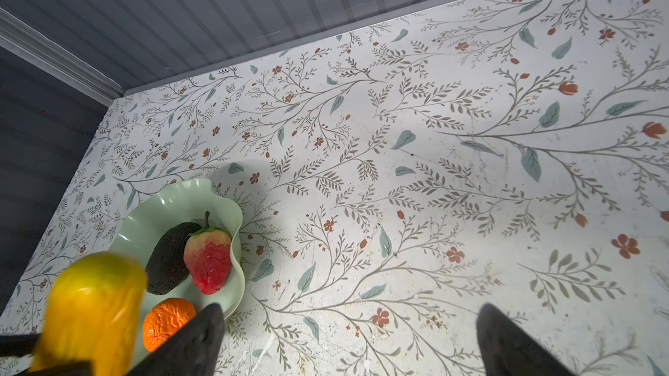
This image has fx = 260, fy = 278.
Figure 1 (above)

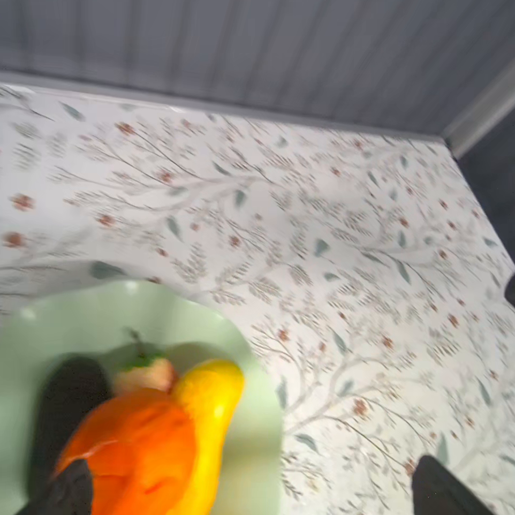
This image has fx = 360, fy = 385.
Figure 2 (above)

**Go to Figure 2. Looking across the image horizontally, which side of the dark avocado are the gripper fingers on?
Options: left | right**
right

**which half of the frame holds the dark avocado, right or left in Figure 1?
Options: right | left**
left

